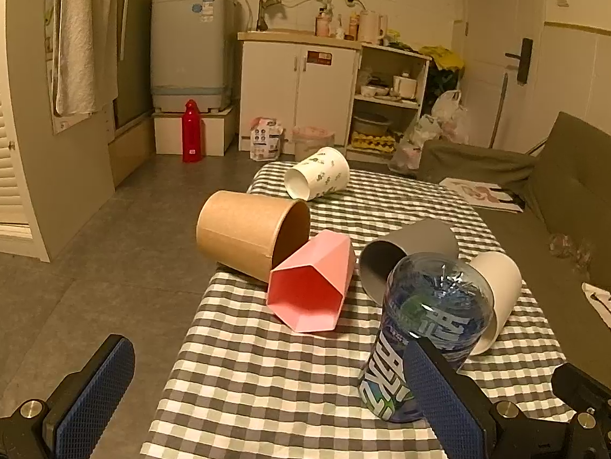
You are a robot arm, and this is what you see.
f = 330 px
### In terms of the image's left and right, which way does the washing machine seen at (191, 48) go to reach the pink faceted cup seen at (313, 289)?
Right

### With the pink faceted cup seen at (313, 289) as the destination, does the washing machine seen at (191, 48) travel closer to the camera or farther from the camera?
Closer

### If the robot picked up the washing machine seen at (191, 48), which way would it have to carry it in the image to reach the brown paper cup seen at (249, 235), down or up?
Down

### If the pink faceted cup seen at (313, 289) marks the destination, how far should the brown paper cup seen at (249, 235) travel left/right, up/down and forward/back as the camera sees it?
Right by 5.6 cm / down by 4.8 cm / forward by 1.1 cm

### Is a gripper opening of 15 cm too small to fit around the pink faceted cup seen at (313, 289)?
No

